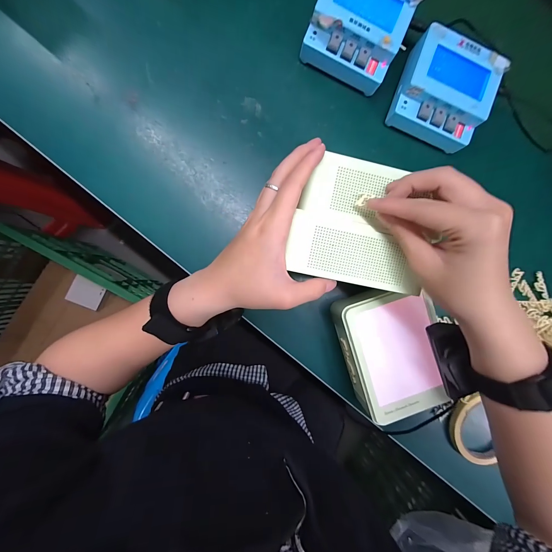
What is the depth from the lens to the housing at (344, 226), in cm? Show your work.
Edges: (285, 260), (419, 286)
Physical size across the view: about 11.7 cm
Apparent size = sqrt((419 - 285)^2 + (286 - 260)^2) = 136 px
Focal length: about 260 px
Distance from the camera = focal length * physical size / apparent size = 260 * 11.7 / 136 = 22.4 cm
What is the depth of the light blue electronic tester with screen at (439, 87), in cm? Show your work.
Edges: (469, 38), (422, 141)
Physical size across the view: about 13.3 cm
Apparent size = sqrt((469 - 422)^2 + (141 - 38)^2) = 113 px
Distance from the camera = focal length * physical size / apparent size = 260 * 13.3 / 113 = 30.6 cm
